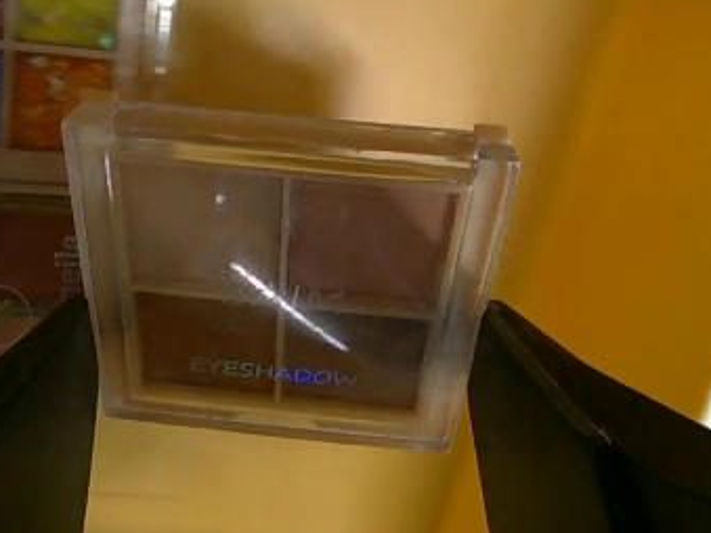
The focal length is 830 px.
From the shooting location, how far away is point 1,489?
0.285 feet

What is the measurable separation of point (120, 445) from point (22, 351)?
75 mm

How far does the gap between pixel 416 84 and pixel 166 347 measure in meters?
0.08

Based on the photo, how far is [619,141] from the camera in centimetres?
17.8

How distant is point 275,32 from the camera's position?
159 mm

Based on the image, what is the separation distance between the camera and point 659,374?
162mm

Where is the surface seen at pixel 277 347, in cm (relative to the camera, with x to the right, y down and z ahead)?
(-1.3, 1.3, 13.8)

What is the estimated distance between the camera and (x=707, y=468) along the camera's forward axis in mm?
77

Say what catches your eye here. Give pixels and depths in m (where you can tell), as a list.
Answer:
- clear-cased brown four-pan eyeshadow palette (284, 278)
- yellow drawer (668, 166): 0.165 m

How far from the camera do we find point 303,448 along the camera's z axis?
0.650ft

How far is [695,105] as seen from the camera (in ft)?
0.53

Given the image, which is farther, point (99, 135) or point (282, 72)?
point (282, 72)

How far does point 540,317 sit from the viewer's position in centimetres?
19.6

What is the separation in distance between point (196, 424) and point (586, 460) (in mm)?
78

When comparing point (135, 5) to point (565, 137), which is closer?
point (135, 5)

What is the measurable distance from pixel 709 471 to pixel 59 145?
123mm

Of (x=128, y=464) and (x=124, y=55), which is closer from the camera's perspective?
(x=124, y=55)

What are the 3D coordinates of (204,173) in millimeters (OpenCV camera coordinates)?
(-22, -14, 119)
